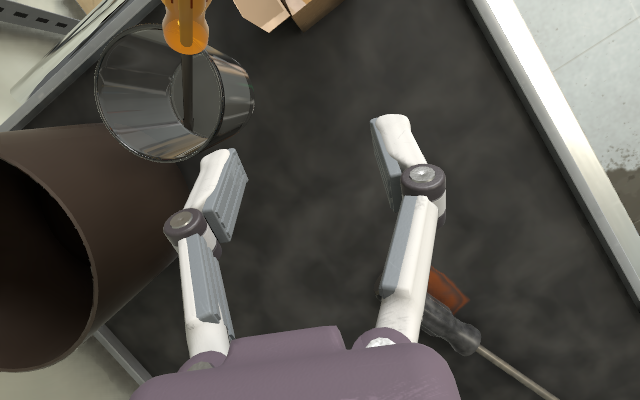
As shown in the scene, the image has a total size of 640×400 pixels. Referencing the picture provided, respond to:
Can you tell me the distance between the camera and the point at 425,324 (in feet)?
1.029

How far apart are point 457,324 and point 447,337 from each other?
1.4cm

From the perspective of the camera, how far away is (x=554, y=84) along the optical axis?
0.309 m

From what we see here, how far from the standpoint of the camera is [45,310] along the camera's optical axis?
0.960 ft

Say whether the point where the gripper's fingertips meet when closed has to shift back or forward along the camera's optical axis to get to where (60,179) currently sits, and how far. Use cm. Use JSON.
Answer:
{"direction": "forward", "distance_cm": 7.8}

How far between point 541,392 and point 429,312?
0.450 feet

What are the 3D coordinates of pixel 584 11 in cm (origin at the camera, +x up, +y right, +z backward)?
(56.5, 79.2, -109.2)

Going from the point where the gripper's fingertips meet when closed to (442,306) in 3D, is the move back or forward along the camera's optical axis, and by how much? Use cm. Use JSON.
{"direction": "forward", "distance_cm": 19.4}

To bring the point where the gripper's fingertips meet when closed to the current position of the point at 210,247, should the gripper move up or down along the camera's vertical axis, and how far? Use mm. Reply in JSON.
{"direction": "down", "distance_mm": 25}

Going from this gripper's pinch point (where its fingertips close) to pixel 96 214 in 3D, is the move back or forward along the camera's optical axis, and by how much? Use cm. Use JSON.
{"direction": "forward", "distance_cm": 8.8}

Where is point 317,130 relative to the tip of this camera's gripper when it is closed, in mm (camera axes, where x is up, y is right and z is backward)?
(48, 3, -176)

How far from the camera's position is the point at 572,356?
1.119ft

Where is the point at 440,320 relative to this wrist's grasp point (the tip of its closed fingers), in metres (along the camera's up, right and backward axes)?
(-0.114, 0.108, -0.183)

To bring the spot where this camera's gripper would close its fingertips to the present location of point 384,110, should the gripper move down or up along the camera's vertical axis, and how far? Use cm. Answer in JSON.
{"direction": "up", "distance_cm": 6.2}

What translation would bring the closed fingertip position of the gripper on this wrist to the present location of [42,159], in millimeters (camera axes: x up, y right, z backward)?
(13, -154, -80)

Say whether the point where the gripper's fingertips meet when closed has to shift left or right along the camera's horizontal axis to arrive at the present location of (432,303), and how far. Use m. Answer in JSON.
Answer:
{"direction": "right", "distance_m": 0.102}

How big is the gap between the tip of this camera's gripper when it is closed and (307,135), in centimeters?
18.4

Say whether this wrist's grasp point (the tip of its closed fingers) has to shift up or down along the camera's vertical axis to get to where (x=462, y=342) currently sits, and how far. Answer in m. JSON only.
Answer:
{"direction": "down", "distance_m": 0.135}

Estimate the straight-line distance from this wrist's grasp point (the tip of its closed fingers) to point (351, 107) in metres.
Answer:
0.184
